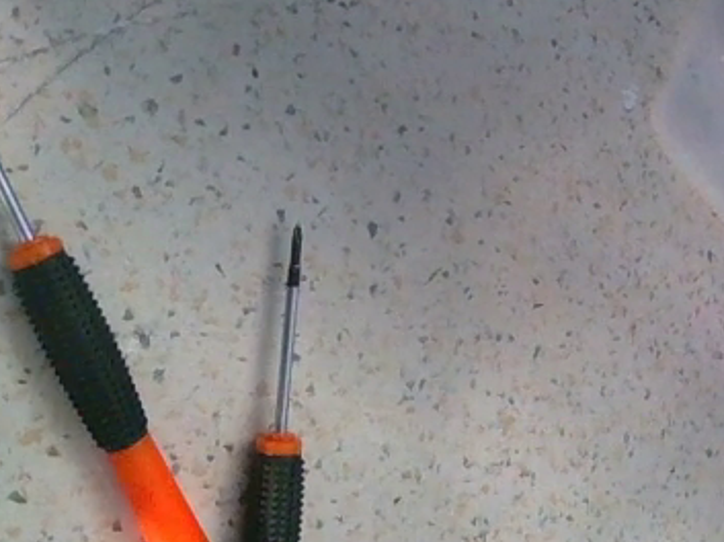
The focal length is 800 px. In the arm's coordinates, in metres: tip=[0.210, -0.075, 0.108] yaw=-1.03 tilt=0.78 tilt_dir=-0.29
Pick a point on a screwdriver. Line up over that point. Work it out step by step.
Screwdriver: pixel (64, 313)
Spot straight below the gripper: (124, 393)
Error right in the image: about -0.012 m
Error up in the image: about 0.017 m
Image right, in the arm's axes = (cos(yaw), sin(yaw)) = (cos(-1.03), sin(-1.03)) = (0.515, -0.857)
Image up, in the arm's axes = (-sin(yaw), cos(yaw)) = (0.857, 0.515)
Move = error right * image right + error up * image up = -0.012 * (0.515, -0.857) + 0.017 * (0.857, 0.515) = (0.008, 0.019) m
New position = tip + move = (0.210, -0.075) + (0.008, 0.019) = (0.218, -0.056) m
Length of the move = sqrt(0.008^2 + 0.019^2) = 0.021 m
Lined up to begin with (within 0.02 m)? 0.021 >= 0.02, so no
